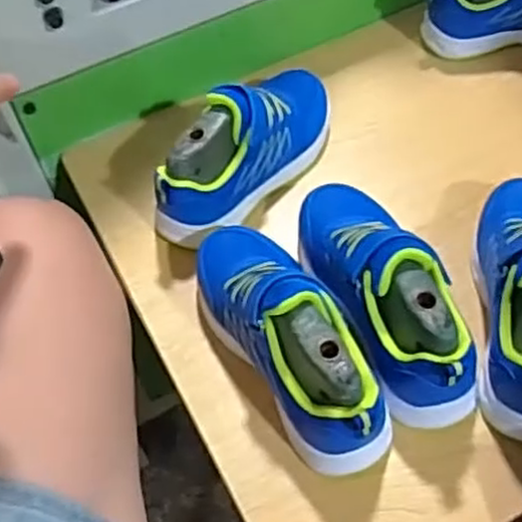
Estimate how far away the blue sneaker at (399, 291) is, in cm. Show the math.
Opposite edges: (321, 185), (462, 421)
True span across the line of sight ≈ 19.9 cm
Span in pixels = √((462 − 321)² + (421 − 185)²) = 275 px
Focal length ≈ 710 px
Distance from the camera = focal length × true span / span in pixels = 710 × 19.9 / 275 = 51.4 cm
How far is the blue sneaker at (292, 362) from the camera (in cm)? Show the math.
Opposite edges: (215, 230), (378, 462)
True span across the line of sight ≈ 19.9 cm
Span in pixels = √((378 − 215)² + (462 − 230)²) = 284 px
Distance from the camera = focal length × true span / span in pixels = 710 × 19.9 / 284 = 49.7 cm
